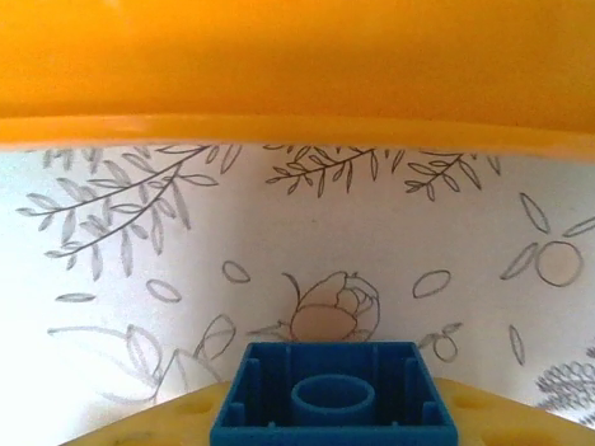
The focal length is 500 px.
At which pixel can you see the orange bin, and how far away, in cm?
(296,40), 5.6 cm

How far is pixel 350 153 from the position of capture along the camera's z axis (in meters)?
0.097

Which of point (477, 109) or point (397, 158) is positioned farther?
point (397, 158)

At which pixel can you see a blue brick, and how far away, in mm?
[332, 436], 67 mm

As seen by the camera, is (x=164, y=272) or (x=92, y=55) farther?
(x=164, y=272)

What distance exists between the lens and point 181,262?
0.339 feet

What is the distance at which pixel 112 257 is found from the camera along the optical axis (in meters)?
0.105

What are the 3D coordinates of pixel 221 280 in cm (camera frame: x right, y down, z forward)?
(-1.5, 1.2, 10.3)

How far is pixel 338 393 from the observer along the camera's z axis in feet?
0.285

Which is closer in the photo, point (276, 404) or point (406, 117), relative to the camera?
point (406, 117)

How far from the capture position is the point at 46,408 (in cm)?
11.0

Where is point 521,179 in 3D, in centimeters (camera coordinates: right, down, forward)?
(4.4, -0.8, 9.5)

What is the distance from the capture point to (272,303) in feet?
0.337

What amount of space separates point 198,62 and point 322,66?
15mm

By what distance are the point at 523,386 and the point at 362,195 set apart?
0.170 ft

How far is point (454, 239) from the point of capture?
3.84 inches

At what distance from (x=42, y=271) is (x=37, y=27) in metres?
0.064

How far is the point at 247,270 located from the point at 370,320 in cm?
2.7

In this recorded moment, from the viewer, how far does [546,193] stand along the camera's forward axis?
0.095 metres
